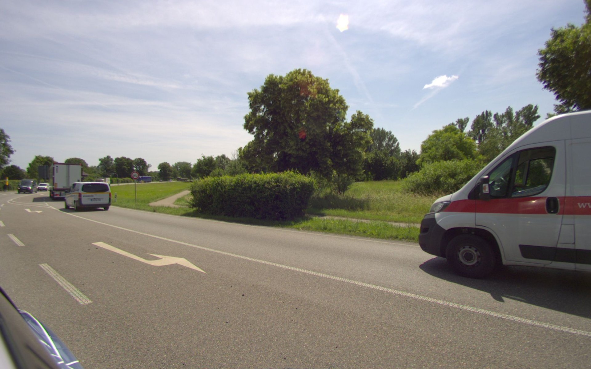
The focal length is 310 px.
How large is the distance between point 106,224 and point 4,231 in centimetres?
314

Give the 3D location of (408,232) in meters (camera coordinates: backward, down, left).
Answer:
(-8.77, 1.37, -3.35)

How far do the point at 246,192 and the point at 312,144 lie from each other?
7220mm

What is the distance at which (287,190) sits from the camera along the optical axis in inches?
486

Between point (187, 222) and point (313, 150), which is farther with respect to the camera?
point (313, 150)

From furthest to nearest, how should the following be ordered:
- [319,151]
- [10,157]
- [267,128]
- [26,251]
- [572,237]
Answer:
[10,157], [267,128], [319,151], [26,251], [572,237]

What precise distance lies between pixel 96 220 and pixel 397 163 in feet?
130

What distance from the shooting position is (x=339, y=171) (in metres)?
19.5

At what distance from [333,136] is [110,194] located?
14.5 m

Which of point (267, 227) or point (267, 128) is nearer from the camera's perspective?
point (267, 227)

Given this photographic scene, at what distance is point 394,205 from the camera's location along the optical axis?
15.9m

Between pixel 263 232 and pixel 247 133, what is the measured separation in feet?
40.7

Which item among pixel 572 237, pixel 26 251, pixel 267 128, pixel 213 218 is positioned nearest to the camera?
pixel 572 237

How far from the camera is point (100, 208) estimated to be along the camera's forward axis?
1885 cm

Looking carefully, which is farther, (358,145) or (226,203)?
(358,145)

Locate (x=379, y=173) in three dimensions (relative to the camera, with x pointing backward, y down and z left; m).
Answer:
(-46.07, -1.45, -13.24)

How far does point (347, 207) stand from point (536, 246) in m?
12.8

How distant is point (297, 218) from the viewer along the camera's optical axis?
1256 cm

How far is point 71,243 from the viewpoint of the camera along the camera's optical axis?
324 inches

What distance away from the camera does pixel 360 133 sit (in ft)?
63.4

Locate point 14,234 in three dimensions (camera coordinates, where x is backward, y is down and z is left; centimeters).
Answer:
(-1024, 164, 924)

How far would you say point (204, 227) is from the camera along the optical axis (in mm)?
11482

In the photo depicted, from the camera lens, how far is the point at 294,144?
17.7 m
